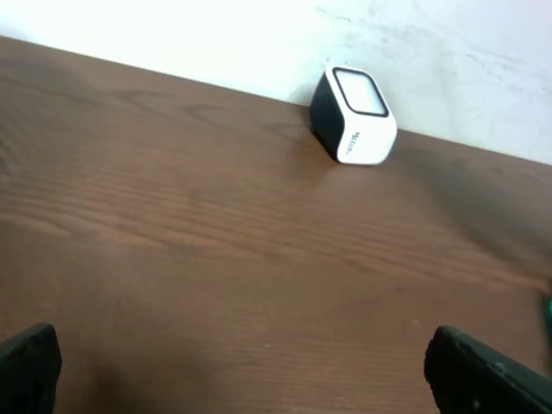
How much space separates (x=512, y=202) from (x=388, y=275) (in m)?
0.343

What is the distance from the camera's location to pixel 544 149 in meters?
0.768

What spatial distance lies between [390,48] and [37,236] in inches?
21.03

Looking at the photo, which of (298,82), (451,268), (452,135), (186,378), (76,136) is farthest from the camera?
(452,135)

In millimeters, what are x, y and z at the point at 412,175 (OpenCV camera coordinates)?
(188, -44, 559)

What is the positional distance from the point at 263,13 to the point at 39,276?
0.438 m

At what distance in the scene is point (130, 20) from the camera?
494 mm

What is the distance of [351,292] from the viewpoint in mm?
342

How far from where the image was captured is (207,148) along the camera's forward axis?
0.434 m

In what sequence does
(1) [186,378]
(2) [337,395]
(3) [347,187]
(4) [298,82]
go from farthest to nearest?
(4) [298,82] > (3) [347,187] > (2) [337,395] > (1) [186,378]

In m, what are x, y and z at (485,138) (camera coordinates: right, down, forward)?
(0.374, -0.123, 0.727)

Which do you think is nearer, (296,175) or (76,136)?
(76,136)

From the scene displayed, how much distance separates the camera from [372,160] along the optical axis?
1.726 feet

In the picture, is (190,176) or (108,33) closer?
(190,176)

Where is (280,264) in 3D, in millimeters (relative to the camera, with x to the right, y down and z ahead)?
(3, 50, 336)

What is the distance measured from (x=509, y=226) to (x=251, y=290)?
40.8 centimetres

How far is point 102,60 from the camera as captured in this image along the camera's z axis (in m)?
0.513

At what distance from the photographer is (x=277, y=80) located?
58.5 centimetres

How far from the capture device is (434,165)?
2.005 feet

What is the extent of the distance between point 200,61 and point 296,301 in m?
0.389

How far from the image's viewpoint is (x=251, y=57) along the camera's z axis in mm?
556

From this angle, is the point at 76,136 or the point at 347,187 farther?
the point at 347,187

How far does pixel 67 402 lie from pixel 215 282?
0.420 ft
